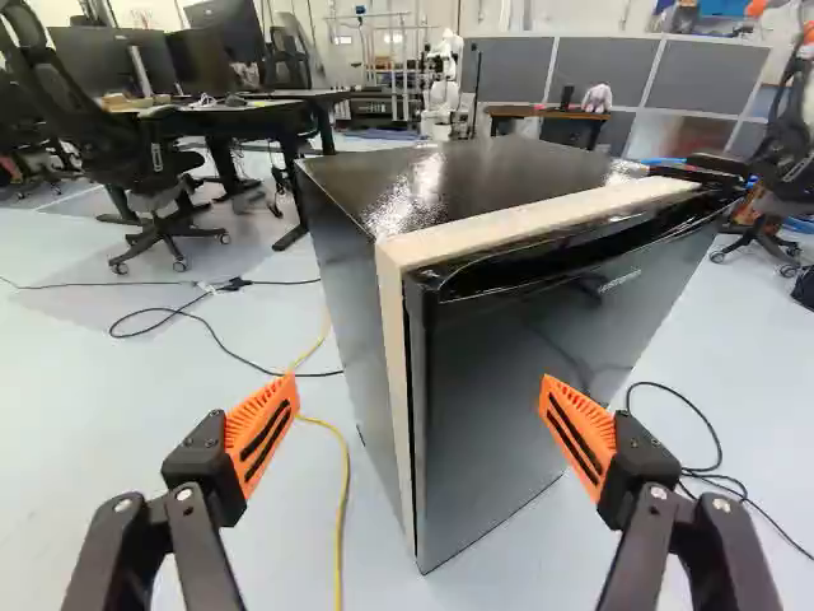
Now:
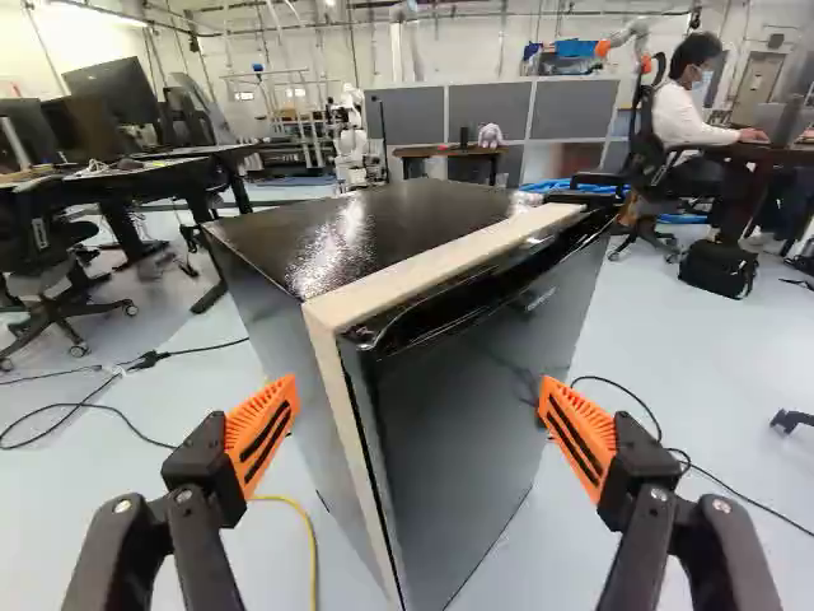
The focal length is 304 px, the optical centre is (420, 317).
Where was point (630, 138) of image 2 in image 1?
[770, 120]
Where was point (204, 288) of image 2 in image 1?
[285, 228]
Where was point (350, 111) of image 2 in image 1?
[446, 60]
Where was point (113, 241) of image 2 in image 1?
[215, 174]
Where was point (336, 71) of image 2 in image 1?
[438, 16]
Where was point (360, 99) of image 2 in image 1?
[458, 48]
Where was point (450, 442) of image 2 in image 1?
[490, 403]
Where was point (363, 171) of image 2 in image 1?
[448, 128]
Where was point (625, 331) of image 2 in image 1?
[708, 343]
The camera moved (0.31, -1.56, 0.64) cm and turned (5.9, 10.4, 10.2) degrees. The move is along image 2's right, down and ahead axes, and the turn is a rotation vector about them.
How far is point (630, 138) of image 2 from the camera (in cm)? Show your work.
In image 1: (770, 120)
Lens distortion: too large to triangulate
Depth by eye ~ 211.8 cm
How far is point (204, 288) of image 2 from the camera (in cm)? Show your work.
In image 1: (285, 228)
Lens distortion: small
With the camera's turn undone = (285, 228) rotated by (-5.9, -10.4, -10.2) degrees = (204, 286)
Disparity in y = 286 - 288 = -2 px, too small to triangulate
Depth by eye ~ 203.3 cm
